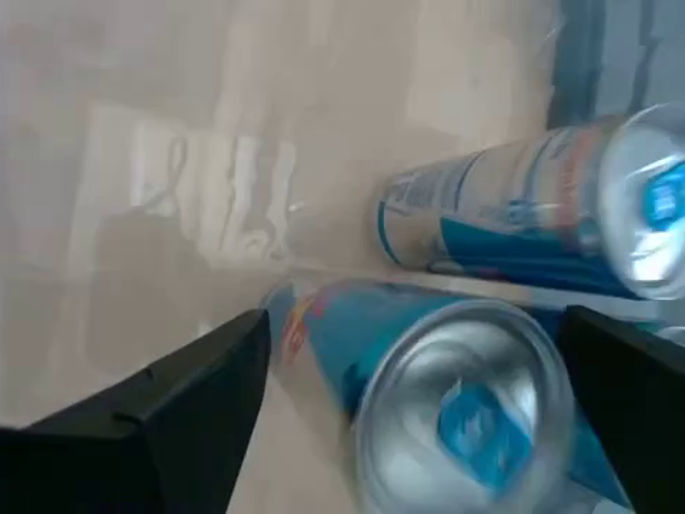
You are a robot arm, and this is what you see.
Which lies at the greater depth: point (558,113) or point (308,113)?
point (558,113)
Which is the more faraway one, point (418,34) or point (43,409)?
point (418,34)
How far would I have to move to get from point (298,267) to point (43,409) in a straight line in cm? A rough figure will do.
around 12 cm
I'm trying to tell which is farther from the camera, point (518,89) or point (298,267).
point (518,89)
